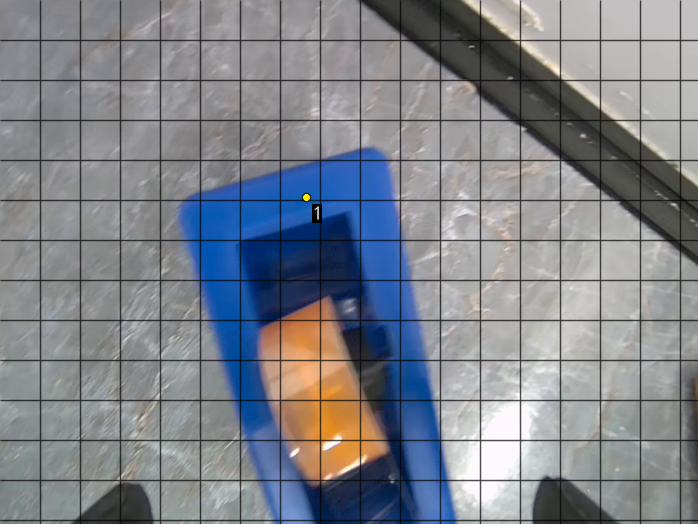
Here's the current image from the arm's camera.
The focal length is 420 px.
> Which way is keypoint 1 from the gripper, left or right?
Left
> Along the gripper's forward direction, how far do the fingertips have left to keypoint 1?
43 mm
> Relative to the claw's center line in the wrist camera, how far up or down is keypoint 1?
54 mm up
